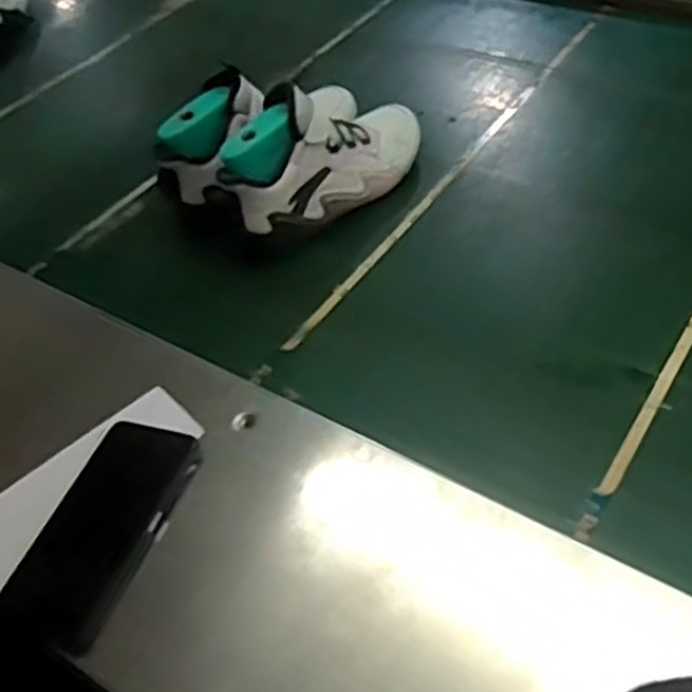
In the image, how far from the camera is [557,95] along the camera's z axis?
2.985 feet

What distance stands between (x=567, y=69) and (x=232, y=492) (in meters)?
0.67

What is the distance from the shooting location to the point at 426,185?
85.1 centimetres

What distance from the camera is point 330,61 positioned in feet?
3.36

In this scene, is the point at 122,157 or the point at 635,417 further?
the point at 122,157

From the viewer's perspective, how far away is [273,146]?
747 mm

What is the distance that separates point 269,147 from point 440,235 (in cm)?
18.6

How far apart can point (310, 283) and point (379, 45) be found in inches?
17.56

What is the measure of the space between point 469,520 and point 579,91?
1.970ft

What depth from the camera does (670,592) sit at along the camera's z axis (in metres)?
0.47

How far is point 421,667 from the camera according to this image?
1.549ft

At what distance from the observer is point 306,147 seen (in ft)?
2.51

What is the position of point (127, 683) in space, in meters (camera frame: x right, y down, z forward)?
(-0.134, 0.210, 0.499)

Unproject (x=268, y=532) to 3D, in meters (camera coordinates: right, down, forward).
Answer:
(-0.052, 0.131, 0.550)

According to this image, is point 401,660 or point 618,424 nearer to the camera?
point 401,660

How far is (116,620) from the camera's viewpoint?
0.53 meters

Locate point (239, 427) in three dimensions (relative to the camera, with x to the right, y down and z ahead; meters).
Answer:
(-0.083, 0.065, 0.629)

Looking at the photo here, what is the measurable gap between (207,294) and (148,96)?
52.1cm

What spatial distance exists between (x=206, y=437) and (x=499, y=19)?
0.76 meters

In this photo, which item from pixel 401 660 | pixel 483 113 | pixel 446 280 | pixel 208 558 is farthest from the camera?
pixel 483 113

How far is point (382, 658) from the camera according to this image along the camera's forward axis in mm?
480

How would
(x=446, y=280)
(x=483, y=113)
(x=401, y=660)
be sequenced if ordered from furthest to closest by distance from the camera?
(x=483, y=113) > (x=446, y=280) > (x=401, y=660)

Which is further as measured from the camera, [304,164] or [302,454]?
[304,164]
